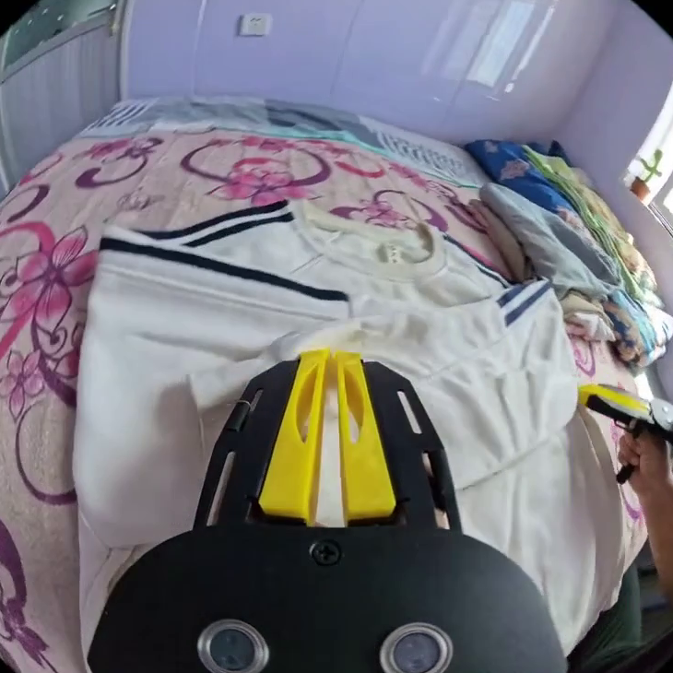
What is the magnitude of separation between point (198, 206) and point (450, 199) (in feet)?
2.044

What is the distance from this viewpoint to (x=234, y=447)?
0.073 meters

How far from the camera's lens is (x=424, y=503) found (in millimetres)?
58

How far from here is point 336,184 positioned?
17.79 inches

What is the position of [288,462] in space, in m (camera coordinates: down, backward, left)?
(0.038, -0.071, 0.015)

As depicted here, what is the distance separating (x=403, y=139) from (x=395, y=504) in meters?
1.329

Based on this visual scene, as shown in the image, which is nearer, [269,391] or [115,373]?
[269,391]

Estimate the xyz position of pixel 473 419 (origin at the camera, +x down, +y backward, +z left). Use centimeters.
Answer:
(8.0, -22.5, -13.5)

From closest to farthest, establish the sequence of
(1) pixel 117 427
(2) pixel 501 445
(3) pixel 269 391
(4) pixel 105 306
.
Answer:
(3) pixel 269 391 → (1) pixel 117 427 → (4) pixel 105 306 → (2) pixel 501 445

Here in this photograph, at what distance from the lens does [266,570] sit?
39mm

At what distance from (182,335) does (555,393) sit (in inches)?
17.36

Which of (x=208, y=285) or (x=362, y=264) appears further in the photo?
(x=362, y=264)

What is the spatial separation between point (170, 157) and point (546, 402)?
0.768 meters

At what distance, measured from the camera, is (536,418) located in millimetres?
249

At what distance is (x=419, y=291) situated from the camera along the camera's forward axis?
1.061 feet

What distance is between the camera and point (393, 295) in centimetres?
30.4

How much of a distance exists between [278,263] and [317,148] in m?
0.483

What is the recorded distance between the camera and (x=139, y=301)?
0.610 ft

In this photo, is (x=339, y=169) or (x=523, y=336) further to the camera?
(x=339, y=169)

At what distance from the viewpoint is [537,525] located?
0.631 ft

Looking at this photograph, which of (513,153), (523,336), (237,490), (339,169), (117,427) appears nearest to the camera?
(237,490)

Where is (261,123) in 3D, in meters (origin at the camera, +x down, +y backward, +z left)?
(-0.669, -0.635, 0.230)

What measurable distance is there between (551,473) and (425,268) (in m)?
0.332
